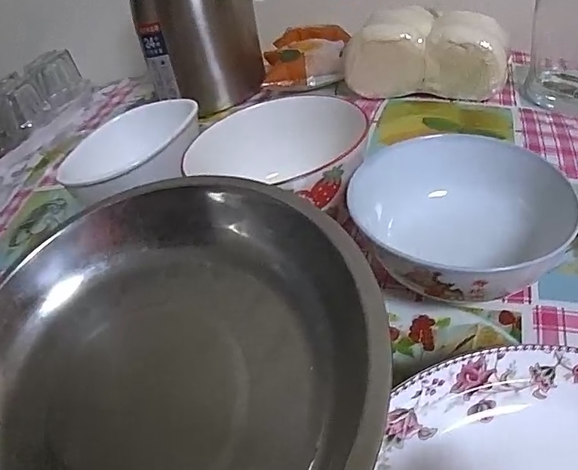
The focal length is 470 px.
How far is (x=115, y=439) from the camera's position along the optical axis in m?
0.18

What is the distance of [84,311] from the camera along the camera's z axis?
0.778 ft

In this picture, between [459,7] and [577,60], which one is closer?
[577,60]

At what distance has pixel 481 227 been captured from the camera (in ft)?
0.80

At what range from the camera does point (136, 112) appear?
1.250ft

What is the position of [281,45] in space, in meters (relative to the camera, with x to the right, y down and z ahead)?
(-0.020, -0.221, 0.509)

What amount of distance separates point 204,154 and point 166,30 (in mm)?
221

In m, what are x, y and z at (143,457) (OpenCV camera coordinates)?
(-0.066, 0.088, 0.174)

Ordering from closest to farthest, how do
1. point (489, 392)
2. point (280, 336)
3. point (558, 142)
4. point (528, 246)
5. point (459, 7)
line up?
point (489, 392) < point (280, 336) < point (528, 246) < point (558, 142) < point (459, 7)

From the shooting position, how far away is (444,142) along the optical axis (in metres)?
0.25

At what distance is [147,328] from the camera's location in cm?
22.2

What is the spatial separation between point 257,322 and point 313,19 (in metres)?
0.50

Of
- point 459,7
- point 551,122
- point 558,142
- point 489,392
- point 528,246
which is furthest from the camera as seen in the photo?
point 459,7

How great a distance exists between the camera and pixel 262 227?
8.74 inches

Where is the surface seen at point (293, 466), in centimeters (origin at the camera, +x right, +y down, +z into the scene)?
(-0.1, 8.2, 15.1)

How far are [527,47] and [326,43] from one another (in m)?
0.26

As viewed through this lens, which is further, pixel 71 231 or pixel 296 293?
pixel 71 231

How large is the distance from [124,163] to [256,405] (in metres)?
0.28

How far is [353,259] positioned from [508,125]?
0.25 metres

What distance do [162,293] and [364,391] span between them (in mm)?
130

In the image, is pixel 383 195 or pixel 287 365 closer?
pixel 287 365

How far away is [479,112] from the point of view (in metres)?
0.37

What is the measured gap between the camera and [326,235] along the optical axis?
0.635ft
